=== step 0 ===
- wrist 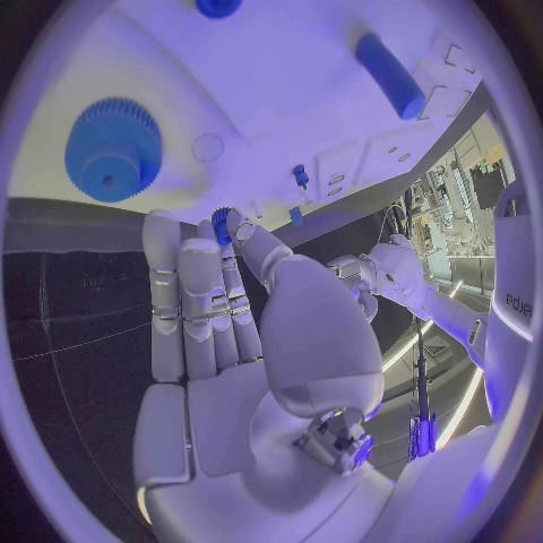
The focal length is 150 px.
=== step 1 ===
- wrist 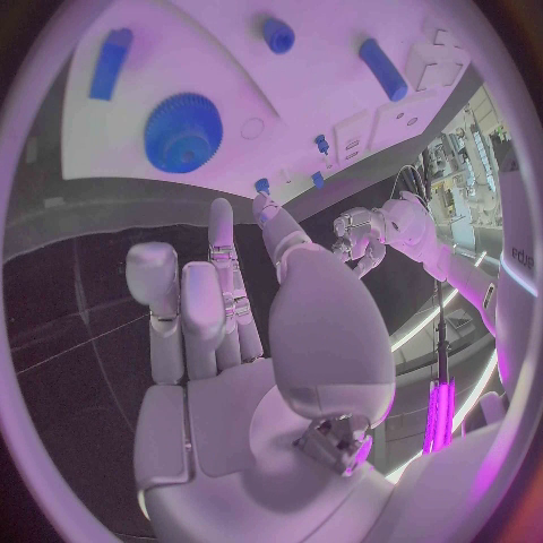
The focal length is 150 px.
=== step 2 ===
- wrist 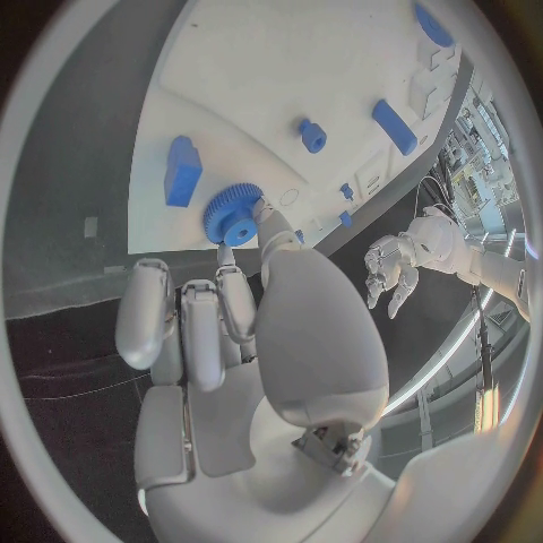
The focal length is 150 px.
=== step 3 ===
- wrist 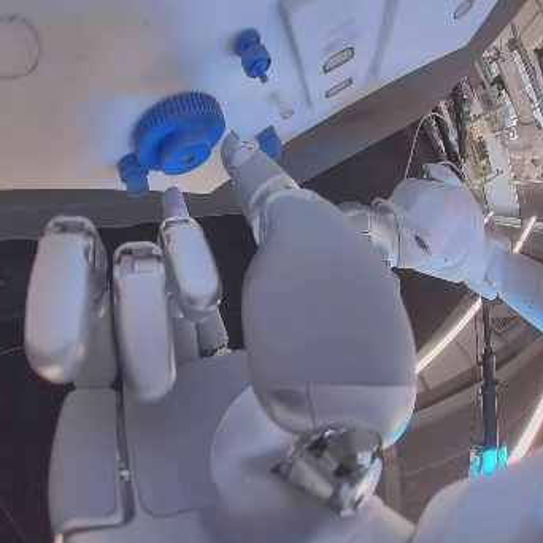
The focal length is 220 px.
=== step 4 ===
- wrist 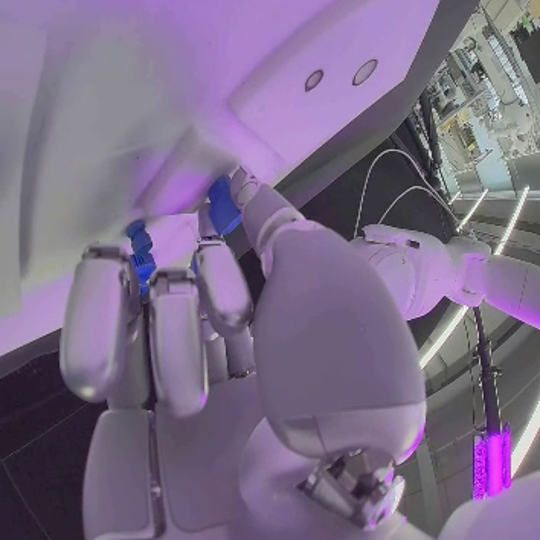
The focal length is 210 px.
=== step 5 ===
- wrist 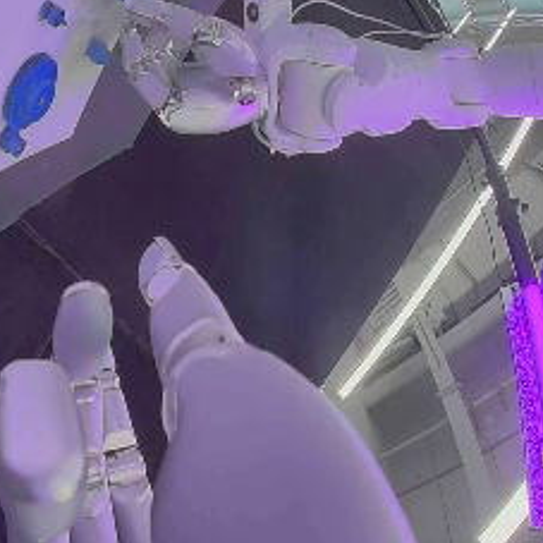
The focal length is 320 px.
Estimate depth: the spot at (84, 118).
404 millimetres.
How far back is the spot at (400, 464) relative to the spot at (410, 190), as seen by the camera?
917 millimetres.
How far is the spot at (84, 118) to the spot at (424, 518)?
2896 millimetres.
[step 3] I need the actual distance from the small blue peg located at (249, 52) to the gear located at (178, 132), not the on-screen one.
53 millimetres.
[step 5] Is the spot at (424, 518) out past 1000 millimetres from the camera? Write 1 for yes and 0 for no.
1
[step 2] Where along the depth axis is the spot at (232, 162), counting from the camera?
92 millimetres.
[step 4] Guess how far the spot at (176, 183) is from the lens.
97 millimetres.
